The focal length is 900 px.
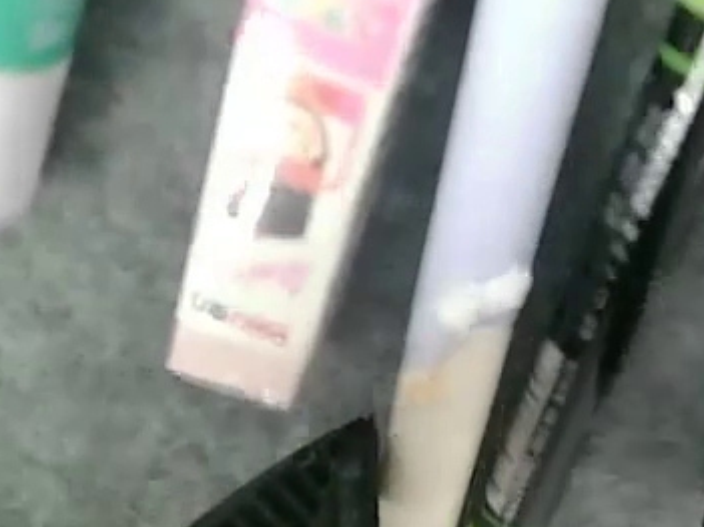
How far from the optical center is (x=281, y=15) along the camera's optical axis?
90mm

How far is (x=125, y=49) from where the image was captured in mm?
110

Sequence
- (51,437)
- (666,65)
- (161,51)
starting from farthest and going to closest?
(51,437) → (161,51) → (666,65)

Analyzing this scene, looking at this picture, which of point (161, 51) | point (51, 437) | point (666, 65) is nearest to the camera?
point (666, 65)

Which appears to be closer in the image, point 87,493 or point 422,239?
point 422,239

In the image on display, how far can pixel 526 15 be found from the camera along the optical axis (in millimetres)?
87

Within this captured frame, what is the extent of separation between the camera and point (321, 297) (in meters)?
0.102

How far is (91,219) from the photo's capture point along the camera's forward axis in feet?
0.402

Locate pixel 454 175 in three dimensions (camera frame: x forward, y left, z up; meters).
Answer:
(0.099, -0.011, 0.010)

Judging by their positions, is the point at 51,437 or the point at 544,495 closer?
the point at 544,495

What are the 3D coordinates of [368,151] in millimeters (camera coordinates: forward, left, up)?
(93, -2, 11)

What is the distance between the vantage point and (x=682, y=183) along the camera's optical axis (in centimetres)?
9.2

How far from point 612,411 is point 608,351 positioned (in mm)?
19

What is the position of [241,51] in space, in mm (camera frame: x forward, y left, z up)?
(92, 11, 21)

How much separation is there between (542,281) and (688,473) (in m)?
0.036

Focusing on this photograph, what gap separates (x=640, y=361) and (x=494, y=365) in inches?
0.81

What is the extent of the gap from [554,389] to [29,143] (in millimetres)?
66

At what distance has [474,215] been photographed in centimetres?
9.9

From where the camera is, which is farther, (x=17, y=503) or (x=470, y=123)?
(x=17, y=503)

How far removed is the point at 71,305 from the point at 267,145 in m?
0.049

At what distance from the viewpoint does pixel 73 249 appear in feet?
0.411

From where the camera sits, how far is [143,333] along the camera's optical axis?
130 millimetres

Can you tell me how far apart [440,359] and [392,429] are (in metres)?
0.015
